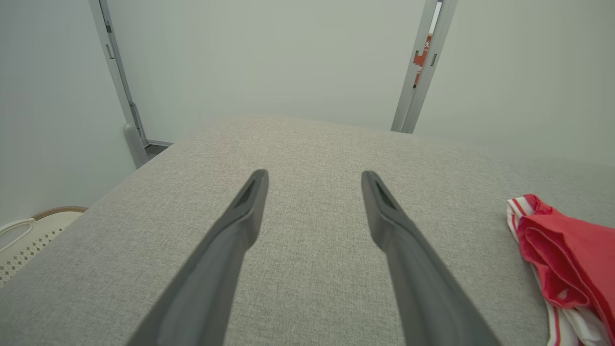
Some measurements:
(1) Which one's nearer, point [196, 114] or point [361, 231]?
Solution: point [361, 231]
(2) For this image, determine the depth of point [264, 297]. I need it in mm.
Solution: approximately 191 mm
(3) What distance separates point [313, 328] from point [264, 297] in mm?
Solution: approximately 46 mm
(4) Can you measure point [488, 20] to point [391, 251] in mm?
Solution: approximately 832 mm
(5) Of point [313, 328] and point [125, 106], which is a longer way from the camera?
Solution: point [125, 106]
